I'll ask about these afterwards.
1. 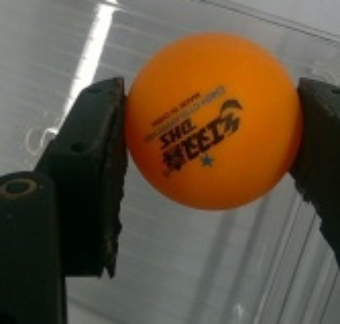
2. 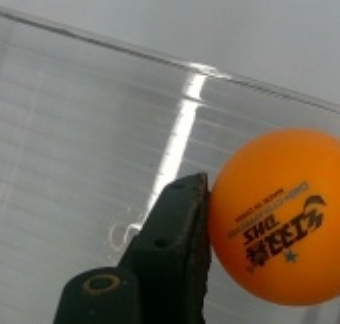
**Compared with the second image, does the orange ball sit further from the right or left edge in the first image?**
Right

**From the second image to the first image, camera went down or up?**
Down

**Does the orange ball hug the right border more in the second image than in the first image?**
Yes

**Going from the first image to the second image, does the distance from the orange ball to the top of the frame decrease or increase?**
Increase

